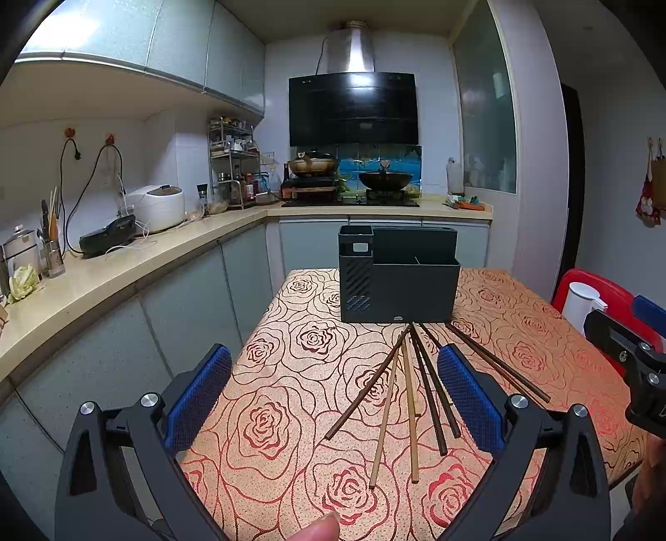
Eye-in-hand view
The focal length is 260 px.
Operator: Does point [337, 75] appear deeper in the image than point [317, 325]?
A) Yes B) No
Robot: A
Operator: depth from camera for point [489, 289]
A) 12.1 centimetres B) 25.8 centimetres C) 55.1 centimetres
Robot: C
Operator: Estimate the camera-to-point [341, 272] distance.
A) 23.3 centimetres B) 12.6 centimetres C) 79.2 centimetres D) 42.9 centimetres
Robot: D
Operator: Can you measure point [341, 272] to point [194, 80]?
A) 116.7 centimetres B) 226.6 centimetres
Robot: A
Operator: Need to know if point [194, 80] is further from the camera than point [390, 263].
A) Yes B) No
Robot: A
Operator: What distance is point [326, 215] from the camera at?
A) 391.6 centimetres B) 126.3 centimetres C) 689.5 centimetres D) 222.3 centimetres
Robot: B
